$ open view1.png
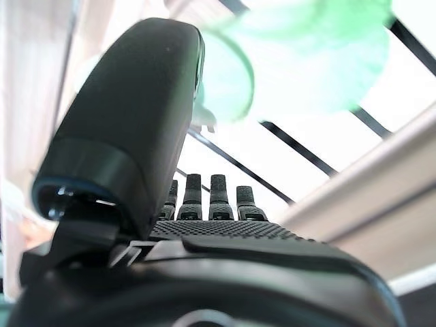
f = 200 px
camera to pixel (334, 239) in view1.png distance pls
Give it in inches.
Roughly 9.9 inches from the viewpoint.
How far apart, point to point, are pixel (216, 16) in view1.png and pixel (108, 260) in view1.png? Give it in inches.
Just about 10.1 inches.
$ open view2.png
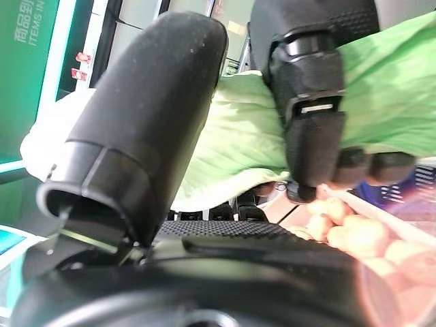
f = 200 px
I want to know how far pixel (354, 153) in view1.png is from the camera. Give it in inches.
It's roughly 10.7 inches from the lens.
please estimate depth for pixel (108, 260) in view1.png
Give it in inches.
I'd say 2.0 inches.
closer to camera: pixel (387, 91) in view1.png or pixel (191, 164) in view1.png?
Pixel (387, 91) in view1.png, it seems.
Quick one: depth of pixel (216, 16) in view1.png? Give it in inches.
Maybe 8.9 inches.
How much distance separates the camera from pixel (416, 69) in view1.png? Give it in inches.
Roughly 8.4 inches.
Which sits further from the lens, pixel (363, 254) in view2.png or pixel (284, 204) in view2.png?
Pixel (284, 204) in view2.png is the farther one.
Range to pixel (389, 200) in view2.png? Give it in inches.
Depth: 22.6 inches.
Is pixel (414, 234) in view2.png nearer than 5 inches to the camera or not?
no
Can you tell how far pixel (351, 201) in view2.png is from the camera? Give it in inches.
18.3 inches, roughly.
